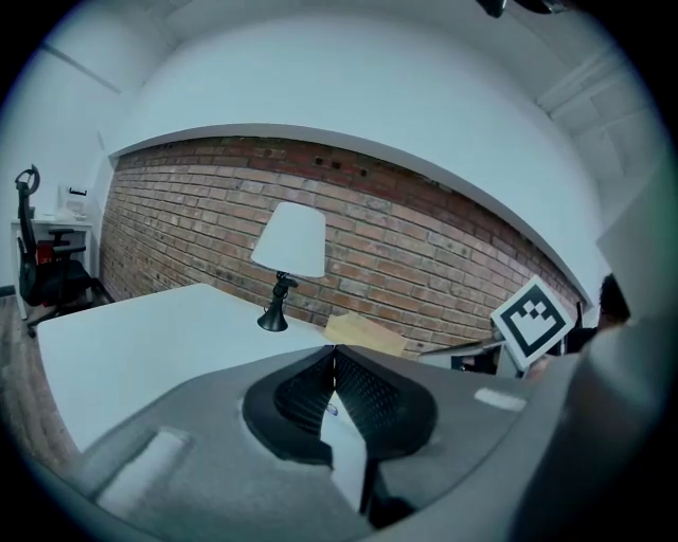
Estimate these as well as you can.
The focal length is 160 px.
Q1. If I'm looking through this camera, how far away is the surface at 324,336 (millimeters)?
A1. I'd estimate 491mm.

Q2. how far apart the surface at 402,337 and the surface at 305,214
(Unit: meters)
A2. It's about 0.451m.

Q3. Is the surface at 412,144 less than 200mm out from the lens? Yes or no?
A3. no

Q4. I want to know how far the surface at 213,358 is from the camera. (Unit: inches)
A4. The camera is 10.1in from the surface at 213,358.

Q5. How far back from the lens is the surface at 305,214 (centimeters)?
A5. It's roughly 38.2cm from the lens.

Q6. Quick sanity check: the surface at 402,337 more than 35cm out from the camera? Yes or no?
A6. yes

